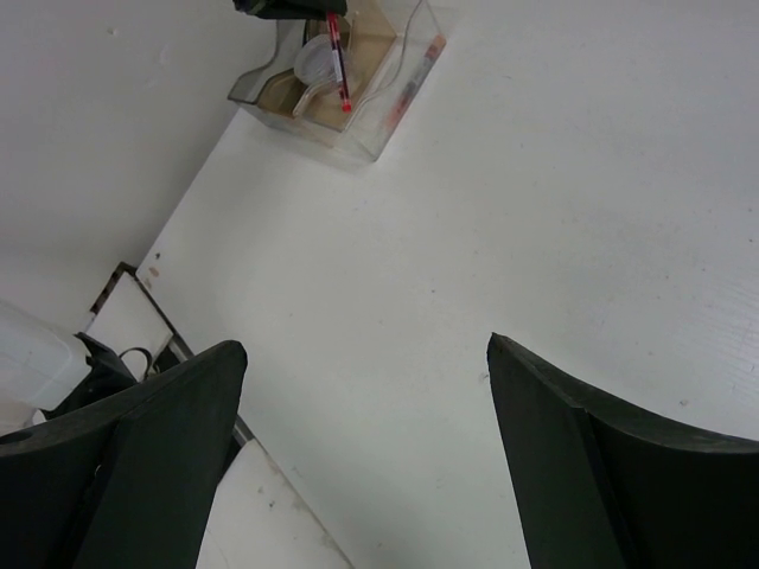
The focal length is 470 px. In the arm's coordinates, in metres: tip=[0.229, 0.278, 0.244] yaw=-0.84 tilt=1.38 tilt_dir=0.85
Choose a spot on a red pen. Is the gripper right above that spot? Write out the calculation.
Red pen: at (336, 29)
Where the gripper would land: (550, 438)
Offset right in the picture ~ -0.114 m
Offset up in the picture ~ 0.385 m
Picture right, in the arm's axes = (cos(yaw), sin(yaw)) = (cos(-0.84), sin(-0.84)) = (0.667, -0.745)
Picture up, in the arm's axes = (-sin(yaw), cos(yaw)) = (0.745, 0.667)
Move = offset right * picture right + offset up * picture up = -0.114 * (0.667, -0.745) + 0.385 * (0.745, 0.667) = (0.211, 0.342) m
Target = tip + move = (0.229, 0.278) + (0.211, 0.342) = (0.440, 0.620) m
Length of the move = sqrt(0.211**2 + 0.342**2) = 0.402 m
Lined up (within 0.02 m)? 0.402 >= 0.02, so no
